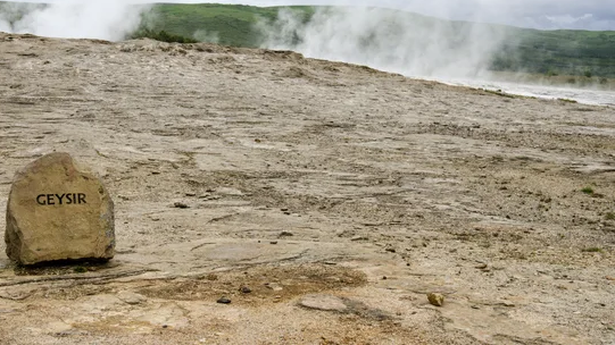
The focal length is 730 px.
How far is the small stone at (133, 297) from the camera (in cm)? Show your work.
Edges: (117, 293), (145, 300)
True size ~ 25.3 cm
Size in the image = sqrt((145 - 117)**2 + (300 - 293)**2) = 29 px
Depth = focal length * true size / size in the image = 730 * 25.3 / 29 = 636.9 cm
